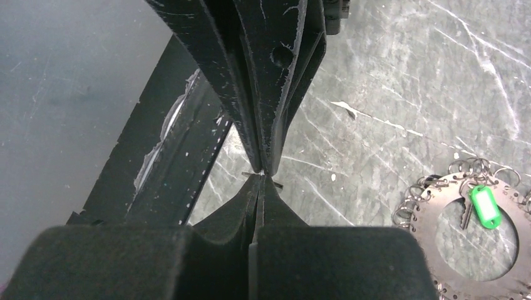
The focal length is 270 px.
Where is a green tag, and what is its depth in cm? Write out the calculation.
Location: (481, 197)
Endpoints: (477, 186), (495, 227)
Apparent span = sqrt((495 - 477)**2 + (227 - 186)**2) = 45 px
Actual span ~ 4.8 cm
Depth = focal length * actual span / apparent span = 270 * 4.8 / 45 = 28.8 cm
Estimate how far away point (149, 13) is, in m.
0.360
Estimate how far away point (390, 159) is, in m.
0.310
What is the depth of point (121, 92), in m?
0.338
